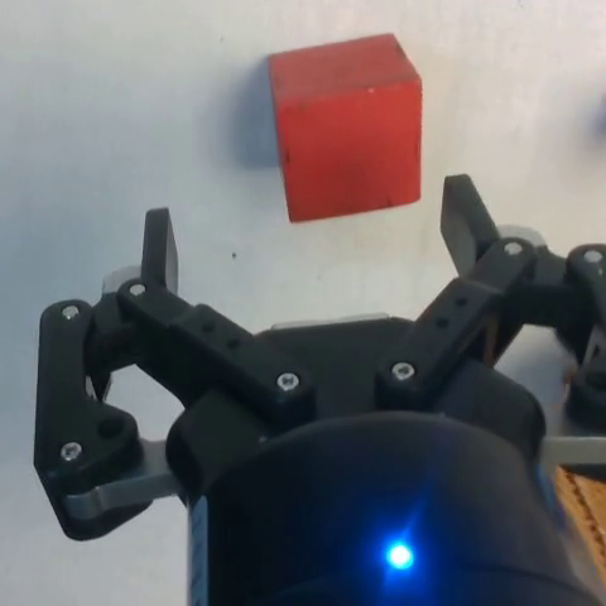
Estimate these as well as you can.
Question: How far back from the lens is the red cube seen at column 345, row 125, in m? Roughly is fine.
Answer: It's 0.27 m away.

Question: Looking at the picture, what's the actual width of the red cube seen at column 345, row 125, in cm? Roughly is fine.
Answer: That'd be about 5 cm.

